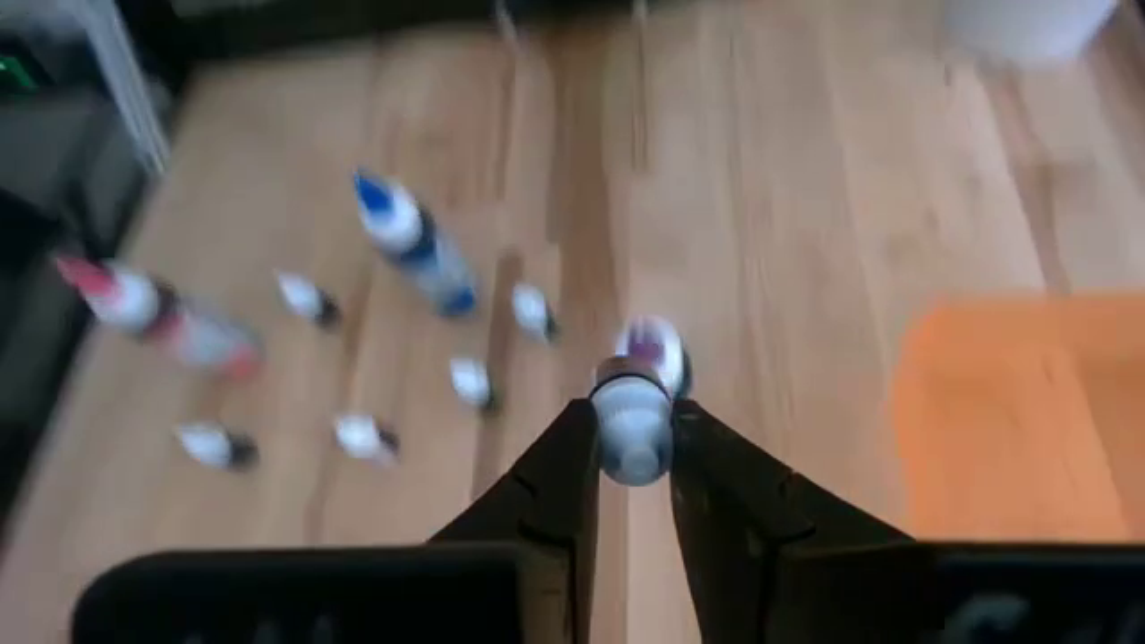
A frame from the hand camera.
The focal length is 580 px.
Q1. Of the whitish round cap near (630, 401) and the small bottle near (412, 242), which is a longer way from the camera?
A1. The small bottle.

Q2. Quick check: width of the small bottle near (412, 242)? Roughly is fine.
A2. ~30 millimeters.

